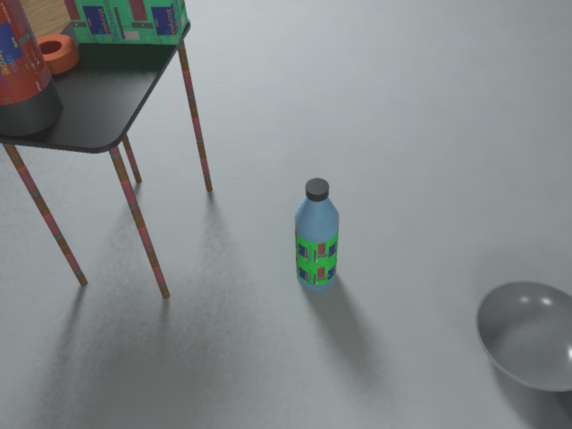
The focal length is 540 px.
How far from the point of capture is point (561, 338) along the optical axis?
2.381 feet

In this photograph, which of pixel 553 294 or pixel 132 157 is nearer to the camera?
pixel 553 294

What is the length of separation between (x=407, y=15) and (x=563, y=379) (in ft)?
3.15

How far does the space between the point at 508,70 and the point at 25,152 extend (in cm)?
101.0

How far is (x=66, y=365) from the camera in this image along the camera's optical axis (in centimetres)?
73.2

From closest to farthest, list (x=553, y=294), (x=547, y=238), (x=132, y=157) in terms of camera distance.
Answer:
(x=553, y=294), (x=547, y=238), (x=132, y=157)

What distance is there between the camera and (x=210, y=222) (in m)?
0.90

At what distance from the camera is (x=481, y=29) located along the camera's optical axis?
50.21 inches

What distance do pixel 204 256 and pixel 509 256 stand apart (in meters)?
0.47

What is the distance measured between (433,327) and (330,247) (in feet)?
0.61

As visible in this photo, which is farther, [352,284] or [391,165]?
[391,165]

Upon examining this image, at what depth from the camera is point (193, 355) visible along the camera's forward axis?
73.5 cm

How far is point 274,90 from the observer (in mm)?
1140

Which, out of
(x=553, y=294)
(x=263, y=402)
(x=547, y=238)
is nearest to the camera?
(x=263, y=402)

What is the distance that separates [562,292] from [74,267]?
2.253 ft

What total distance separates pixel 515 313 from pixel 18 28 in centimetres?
69.8

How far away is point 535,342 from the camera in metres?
0.73

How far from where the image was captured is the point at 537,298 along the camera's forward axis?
748 mm

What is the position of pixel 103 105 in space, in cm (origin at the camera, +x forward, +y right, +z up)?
(60.1, -20.5, 12.3)

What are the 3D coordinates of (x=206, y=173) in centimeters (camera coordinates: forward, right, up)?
(91.2, -13.6, 6.9)

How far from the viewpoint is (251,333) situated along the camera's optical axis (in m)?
0.75

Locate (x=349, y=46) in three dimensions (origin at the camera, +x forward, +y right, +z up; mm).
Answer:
(1245, 148, 388)

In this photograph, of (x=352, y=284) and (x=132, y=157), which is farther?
(x=132, y=157)
